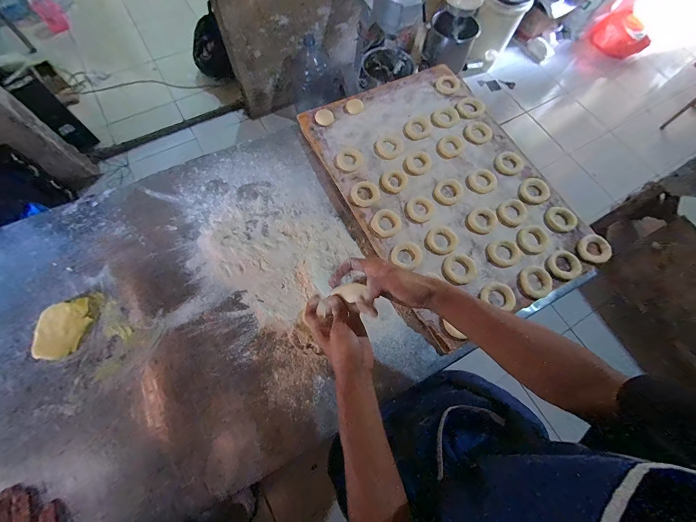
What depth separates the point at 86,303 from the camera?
1.757 feet

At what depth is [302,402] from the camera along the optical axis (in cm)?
50.6

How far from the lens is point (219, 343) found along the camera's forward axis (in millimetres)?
538

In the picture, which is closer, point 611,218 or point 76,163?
point 76,163

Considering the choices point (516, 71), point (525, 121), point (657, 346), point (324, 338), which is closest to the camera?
point (324, 338)

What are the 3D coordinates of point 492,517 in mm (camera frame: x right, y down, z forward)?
(177, 314, 364)

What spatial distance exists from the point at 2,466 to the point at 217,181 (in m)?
0.59

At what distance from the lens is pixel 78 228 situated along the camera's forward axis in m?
0.59

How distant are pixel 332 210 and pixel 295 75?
1.39 m

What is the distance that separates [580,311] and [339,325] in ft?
5.28

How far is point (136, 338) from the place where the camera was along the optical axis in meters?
0.53

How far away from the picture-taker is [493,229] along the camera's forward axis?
610mm

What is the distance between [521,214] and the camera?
2.042 ft

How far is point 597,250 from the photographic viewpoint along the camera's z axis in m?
0.60

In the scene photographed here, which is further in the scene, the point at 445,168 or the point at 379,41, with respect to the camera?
the point at 379,41

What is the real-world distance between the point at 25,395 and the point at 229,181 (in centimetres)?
50.9

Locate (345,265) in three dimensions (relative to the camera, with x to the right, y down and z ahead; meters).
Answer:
(-0.003, 0.007, 0.432)

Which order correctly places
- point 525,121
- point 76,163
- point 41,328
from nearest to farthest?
point 41,328, point 76,163, point 525,121

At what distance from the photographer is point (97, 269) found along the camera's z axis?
1.842 ft

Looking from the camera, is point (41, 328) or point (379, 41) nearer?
point (41, 328)

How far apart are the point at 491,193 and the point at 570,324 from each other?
4.190ft

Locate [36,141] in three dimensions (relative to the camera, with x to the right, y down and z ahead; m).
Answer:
(-1.451, -0.557, 1.387)

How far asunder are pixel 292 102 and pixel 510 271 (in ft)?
5.39
